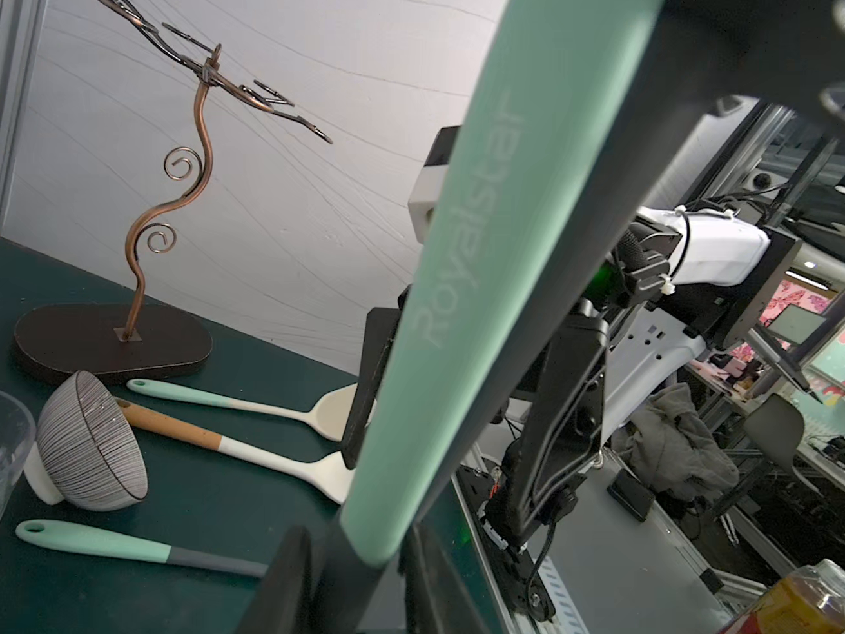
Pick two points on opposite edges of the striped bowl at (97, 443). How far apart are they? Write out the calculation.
Physical size ≈ 9.2 cm
Edge pixels: (51, 395), (107, 511)
Size in pixels = √((107 - 51)² + (511 - 395)²) = 129 px
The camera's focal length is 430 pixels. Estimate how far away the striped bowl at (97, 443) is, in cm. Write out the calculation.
Depth = focal length × physical size / size in pixels = 430 × 9.2 / 129 = 30.7 cm
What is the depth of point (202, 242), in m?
0.65
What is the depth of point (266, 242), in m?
0.67
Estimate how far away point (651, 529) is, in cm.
79.0
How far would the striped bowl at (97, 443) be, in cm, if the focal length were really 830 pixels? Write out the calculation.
Depth = focal length × physical size / size in pixels = 830 × 9.2 / 129 = 59.2 cm
